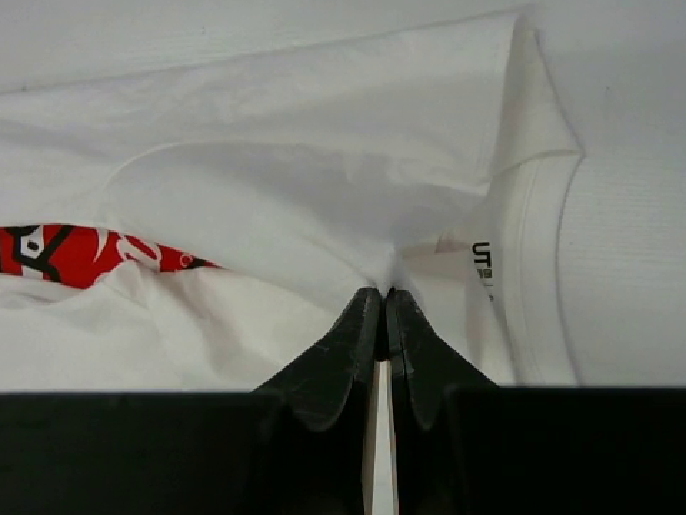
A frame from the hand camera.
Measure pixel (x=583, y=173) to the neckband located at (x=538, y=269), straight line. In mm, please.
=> 60
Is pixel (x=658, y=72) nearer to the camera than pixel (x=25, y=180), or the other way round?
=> pixel (x=658, y=72)
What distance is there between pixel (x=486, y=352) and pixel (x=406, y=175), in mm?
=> 111
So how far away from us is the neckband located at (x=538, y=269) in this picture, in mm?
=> 313
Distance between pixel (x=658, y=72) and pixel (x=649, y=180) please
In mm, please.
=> 60
